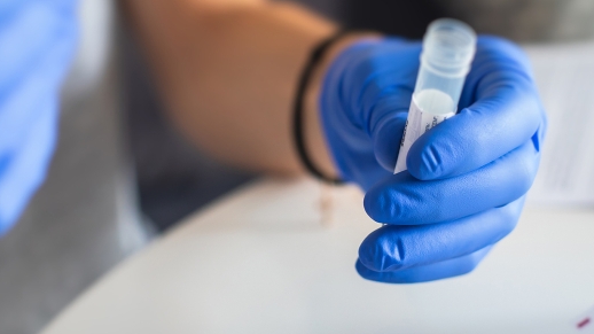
what is distance of the spot at (451, 152) to the camera
Use a full sentence.

The z-distance from the camera to the spot at (451, 152) is 27.0 centimetres.

What's the z-distance of the plastic test tube @ (438, 79) from the camera? Use a full sentence.

The distance from the camera to the plastic test tube @ (438, 79) comes out to 29.2 centimetres.

What distance is the black elastic bracelet from the camera at? Use a full sentence.

From where the picture was taken, the black elastic bracelet is about 40.6 centimetres away.

From where the camera sits, does the spot at (28, 242) lie nearer than the spot at (453, 123)? Yes or no?

no

So how far away from us is the spot at (211, 226) in this picture? Use a full sentence.

The camera sees the spot at (211, 226) at a depth of 37.4 centimetres.

dist the plastic test tube @ (438, 79) to the black elastic bracelet @ (302, 107)? Use a full sentence.

distance from the plastic test tube @ (438, 79) to the black elastic bracelet @ (302, 107) is roughly 12.1 centimetres

What distance separates the spot at (28, 242) from the spot at (453, 123)? Use a full sentence.

The vector from the spot at (28, 242) to the spot at (453, 123) has a length of 29.2 centimetres.

